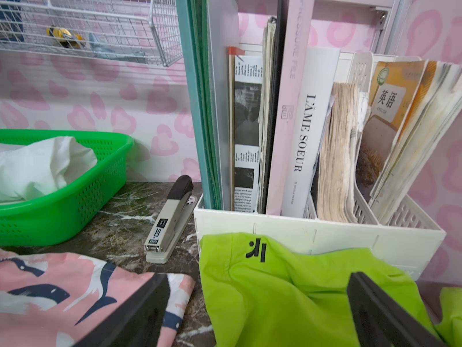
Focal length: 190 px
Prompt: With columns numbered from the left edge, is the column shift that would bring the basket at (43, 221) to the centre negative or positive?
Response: positive

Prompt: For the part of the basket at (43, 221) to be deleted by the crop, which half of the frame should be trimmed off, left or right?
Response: left

